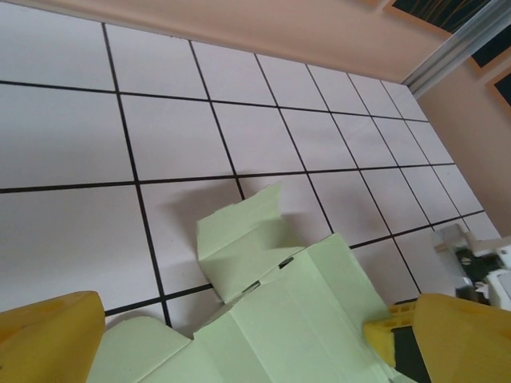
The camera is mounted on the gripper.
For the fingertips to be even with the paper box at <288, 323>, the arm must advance 5 inches.
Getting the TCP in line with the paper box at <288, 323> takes 1 inch to the right and 6 inches down.
